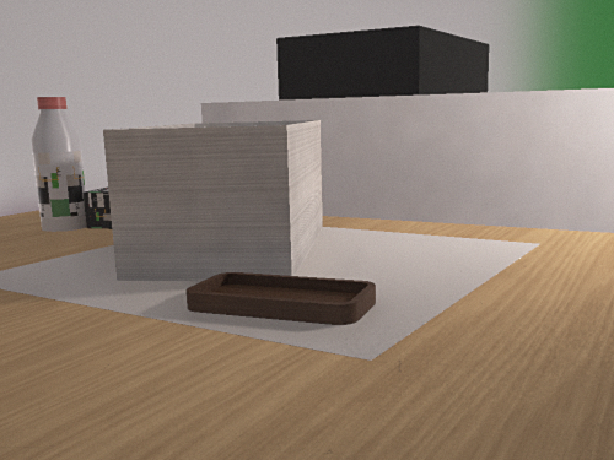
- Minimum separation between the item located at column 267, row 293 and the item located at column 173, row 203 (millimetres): 22
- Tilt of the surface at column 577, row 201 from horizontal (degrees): 90
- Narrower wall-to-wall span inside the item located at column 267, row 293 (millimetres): 50
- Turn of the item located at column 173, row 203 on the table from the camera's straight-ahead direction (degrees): 7
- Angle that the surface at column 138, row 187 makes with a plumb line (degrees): 0
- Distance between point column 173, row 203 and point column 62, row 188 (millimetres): 302
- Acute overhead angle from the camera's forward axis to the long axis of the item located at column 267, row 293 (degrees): 68
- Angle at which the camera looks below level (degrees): 10
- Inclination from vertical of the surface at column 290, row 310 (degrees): 0
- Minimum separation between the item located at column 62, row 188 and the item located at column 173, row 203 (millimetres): 138
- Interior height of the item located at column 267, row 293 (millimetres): 8
